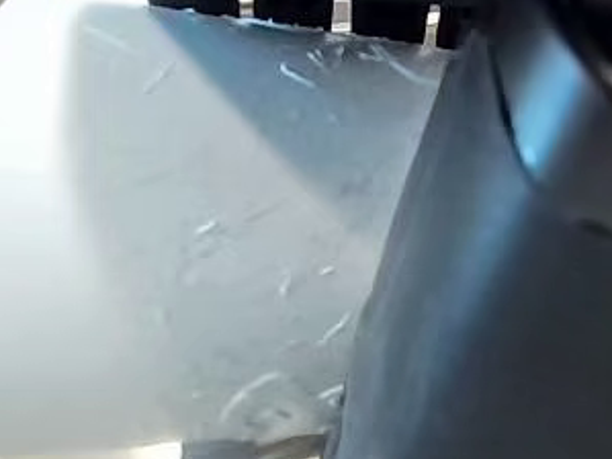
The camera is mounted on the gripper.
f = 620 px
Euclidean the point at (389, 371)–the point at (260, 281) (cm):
2.5
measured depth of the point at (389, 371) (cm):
6.8
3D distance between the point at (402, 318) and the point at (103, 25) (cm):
5.6
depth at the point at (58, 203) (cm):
8.4
